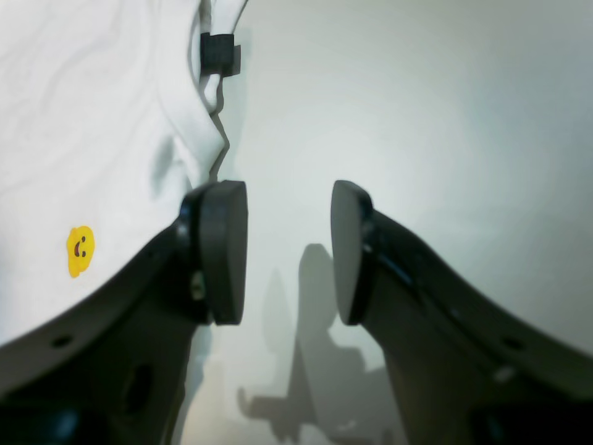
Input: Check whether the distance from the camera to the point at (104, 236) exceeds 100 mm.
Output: yes
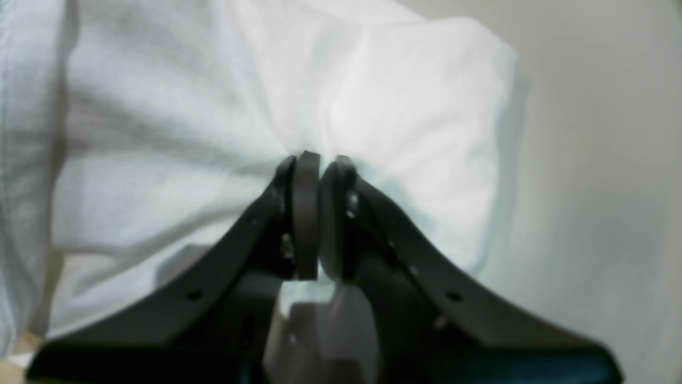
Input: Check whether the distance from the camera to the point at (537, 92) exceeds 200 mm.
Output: no
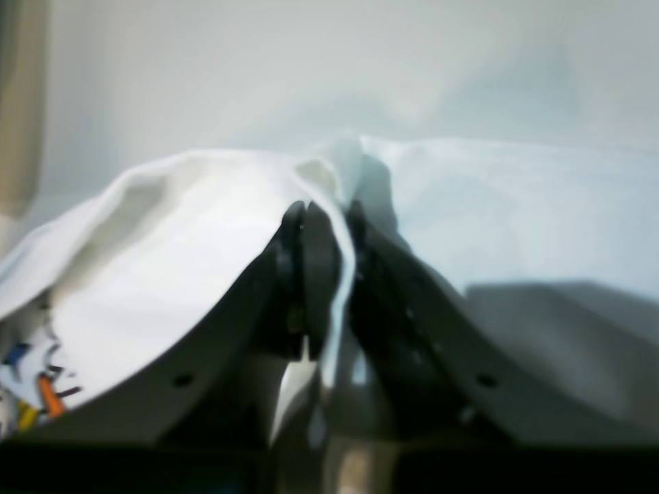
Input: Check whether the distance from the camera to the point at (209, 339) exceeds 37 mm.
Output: yes
